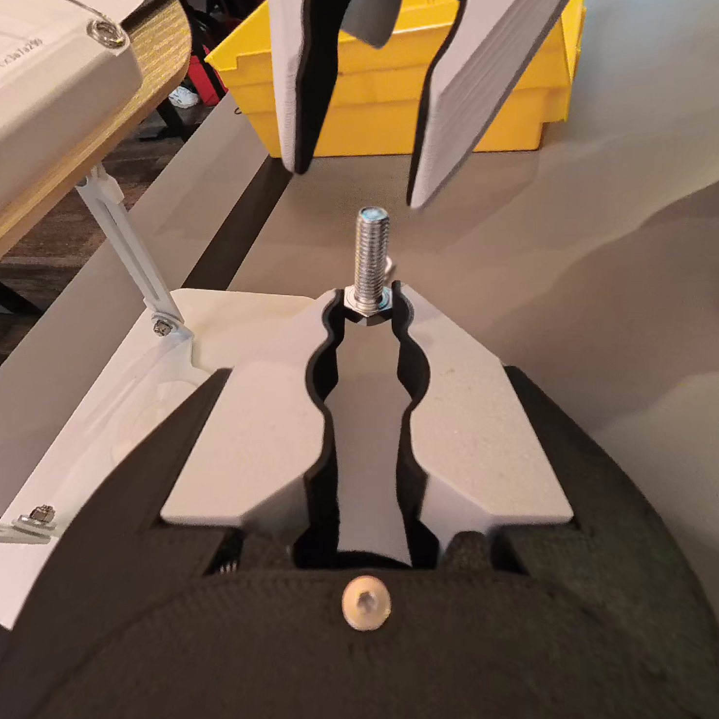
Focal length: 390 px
Tell me how far it is between the spot at [331, 153] and the spot at [191, 90]. Measure in centimeters. Reply in plain English. Straight-line distance, the spot at [331, 153] to the spot at [191, 90]: 268.5 cm.
Find the distance between the spot at [56, 671] and the camera. Measure in centimeters. Answer in a sentence. Along the camera's viewing axis, the spot at [56, 671] is 5.1 cm out.
Tell me: the spot at [540, 564] or the spot at [331, 153], which is nearer the camera? Answer in a sentence. Comparing the spot at [540, 564] and the spot at [331, 153], the smaller distance from the camera belongs to the spot at [540, 564].
If I'm looking through this camera, how far away is the spot at [191, 90]? Measure in centimeters. Answer in a sentence. Measured from the camera, the spot at [191, 90] is 236.4 cm away.
